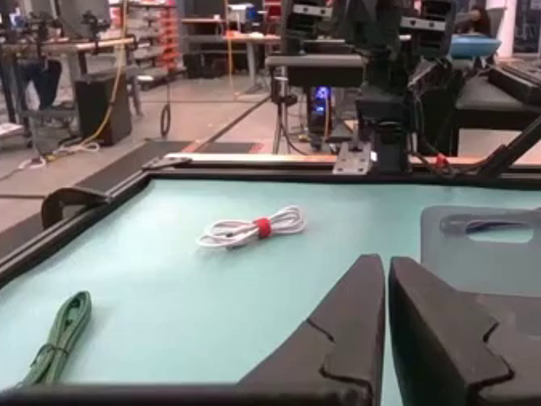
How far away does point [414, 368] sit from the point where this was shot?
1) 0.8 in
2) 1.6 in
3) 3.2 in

3

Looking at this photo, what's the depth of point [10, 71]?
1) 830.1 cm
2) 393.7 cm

2

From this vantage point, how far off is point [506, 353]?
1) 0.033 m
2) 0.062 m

2

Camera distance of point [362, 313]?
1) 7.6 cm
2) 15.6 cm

1

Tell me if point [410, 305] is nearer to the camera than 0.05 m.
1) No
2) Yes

1

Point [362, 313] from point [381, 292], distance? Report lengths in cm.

0.9 cm

